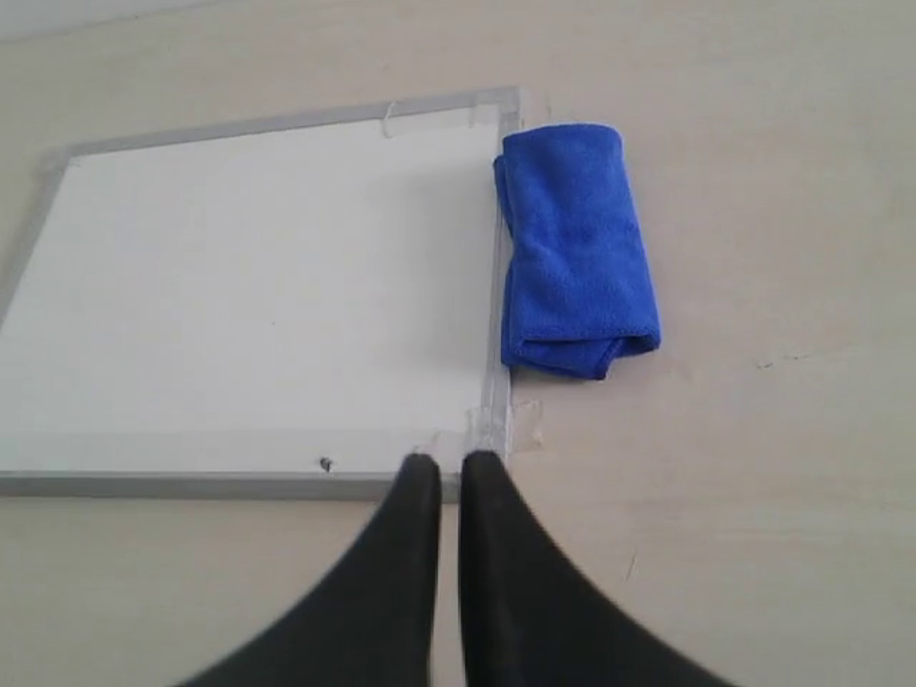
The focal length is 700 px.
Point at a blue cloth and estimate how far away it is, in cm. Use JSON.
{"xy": [576, 248], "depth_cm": 41.5}
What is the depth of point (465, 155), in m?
0.512
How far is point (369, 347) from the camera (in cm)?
45.2
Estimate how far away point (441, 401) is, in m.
0.420
